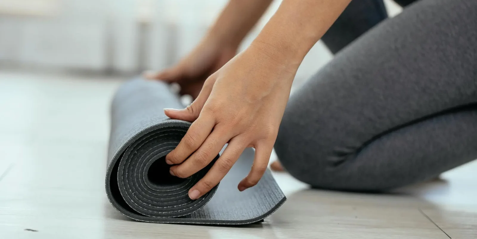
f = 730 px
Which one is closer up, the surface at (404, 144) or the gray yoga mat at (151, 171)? That's the gray yoga mat at (151, 171).
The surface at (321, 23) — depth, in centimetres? Its depth is about 68.3 centimetres.
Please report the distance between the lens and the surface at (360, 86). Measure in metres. I'd say 0.807 metres.
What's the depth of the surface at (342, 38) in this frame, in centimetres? Around 99.9 centimetres.
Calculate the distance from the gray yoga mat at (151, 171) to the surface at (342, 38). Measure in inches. Somewhere around 16.0 inches.
